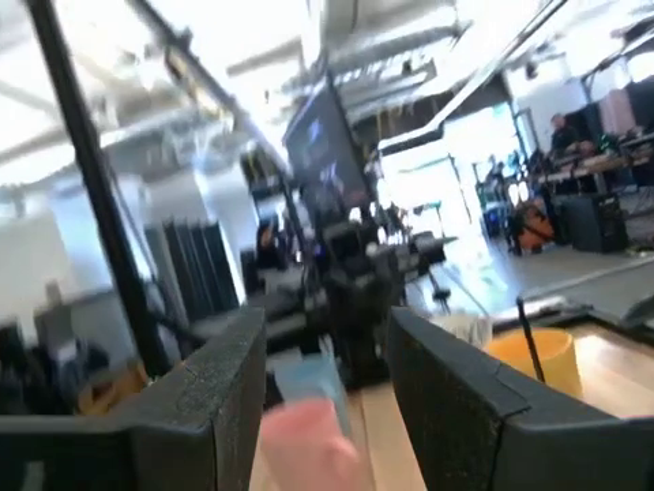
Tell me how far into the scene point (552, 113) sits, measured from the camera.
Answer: It's 498 centimeters away.
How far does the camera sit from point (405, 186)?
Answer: Its depth is about 511 centimeters.
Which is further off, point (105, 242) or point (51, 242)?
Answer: The more distant is point (51, 242).
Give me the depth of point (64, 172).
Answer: 383 centimeters, roughly.
